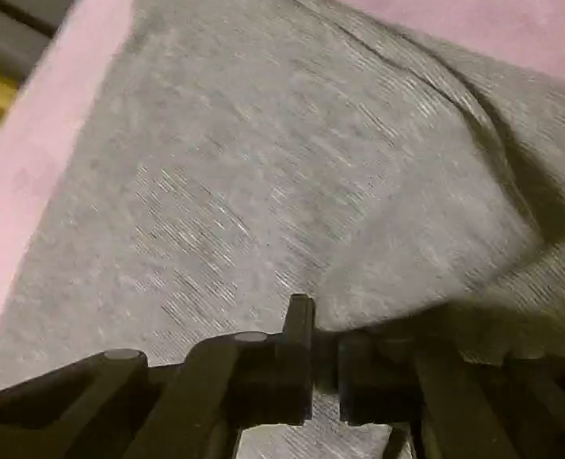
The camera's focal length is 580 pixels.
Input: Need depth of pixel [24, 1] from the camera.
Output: The camera is 97.9 centimetres from pixel [24, 1].
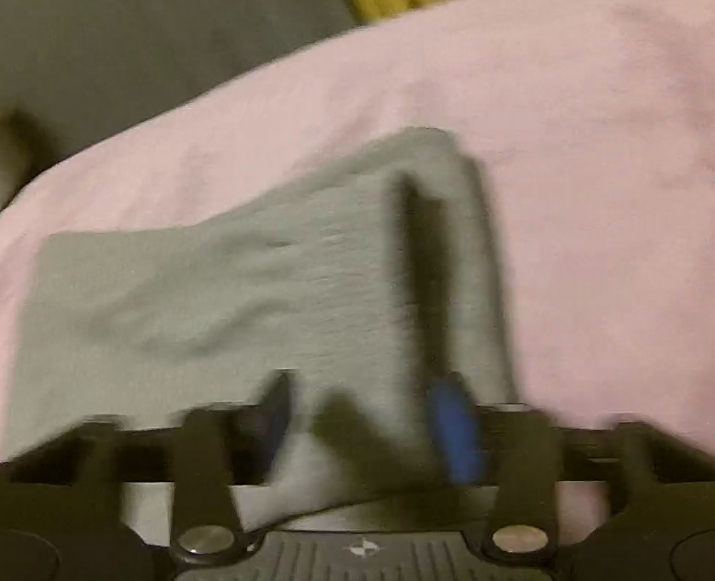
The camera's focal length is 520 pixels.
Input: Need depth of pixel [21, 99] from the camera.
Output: The camera is 148.9 centimetres from pixel [21, 99].
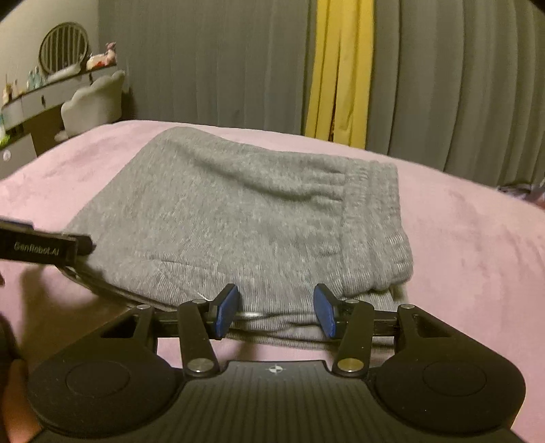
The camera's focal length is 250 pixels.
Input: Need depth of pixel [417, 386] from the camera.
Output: The camera is 4.4 centimetres from pixel [417, 386].
